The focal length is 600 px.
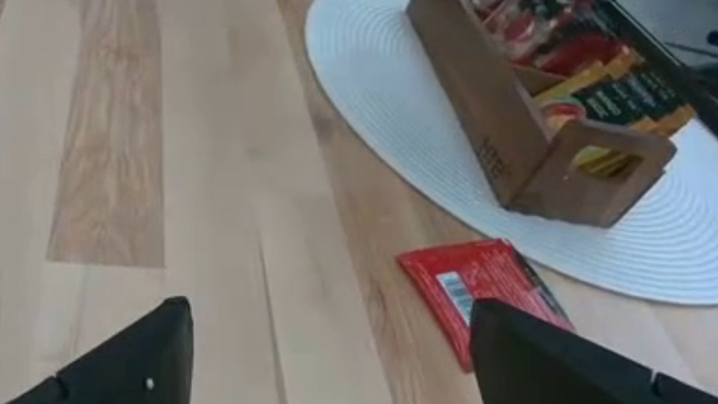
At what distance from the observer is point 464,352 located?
0.873 ft

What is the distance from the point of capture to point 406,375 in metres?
0.248

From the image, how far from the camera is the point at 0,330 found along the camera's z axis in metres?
0.191

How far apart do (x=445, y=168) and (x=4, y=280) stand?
0.819 ft

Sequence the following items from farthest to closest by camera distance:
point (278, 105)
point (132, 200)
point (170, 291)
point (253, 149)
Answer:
point (278, 105)
point (253, 149)
point (132, 200)
point (170, 291)

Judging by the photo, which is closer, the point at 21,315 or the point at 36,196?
the point at 21,315

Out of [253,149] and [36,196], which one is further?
[253,149]

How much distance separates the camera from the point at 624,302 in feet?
1.131

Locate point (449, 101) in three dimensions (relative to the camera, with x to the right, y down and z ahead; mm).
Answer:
(61, -70, 435)

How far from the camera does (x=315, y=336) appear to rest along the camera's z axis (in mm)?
245

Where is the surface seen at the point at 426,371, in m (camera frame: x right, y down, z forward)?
(0.027, 0.070, 0.255)

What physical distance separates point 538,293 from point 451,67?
190 mm

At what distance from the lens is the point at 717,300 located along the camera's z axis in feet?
1.246

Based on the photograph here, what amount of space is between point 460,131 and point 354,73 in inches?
3.15

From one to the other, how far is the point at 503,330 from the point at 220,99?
271 millimetres

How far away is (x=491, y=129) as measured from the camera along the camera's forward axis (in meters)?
0.388

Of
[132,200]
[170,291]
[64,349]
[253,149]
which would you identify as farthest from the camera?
[253,149]

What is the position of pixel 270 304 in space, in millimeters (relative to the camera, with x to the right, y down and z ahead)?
(-37, 42, 247)

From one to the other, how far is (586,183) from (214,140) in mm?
210

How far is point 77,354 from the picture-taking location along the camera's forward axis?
0.645 ft

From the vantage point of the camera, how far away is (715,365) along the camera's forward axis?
335mm

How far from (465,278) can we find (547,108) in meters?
0.147

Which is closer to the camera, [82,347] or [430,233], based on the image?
[82,347]
